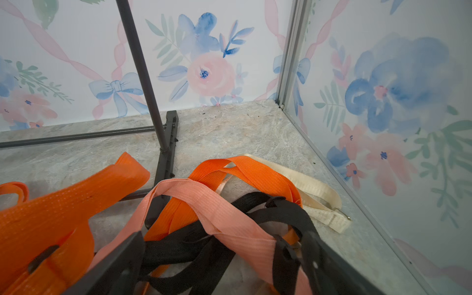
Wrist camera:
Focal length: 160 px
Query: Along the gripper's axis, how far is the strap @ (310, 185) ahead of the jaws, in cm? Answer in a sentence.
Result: Moving straight along its axis, the tool tip reaches the level of the strap @ (310, 185) after 17.1 centimetres.
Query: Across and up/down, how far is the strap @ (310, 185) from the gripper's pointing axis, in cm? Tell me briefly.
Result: It's 14.9 centimetres right and 9.9 centimetres down.
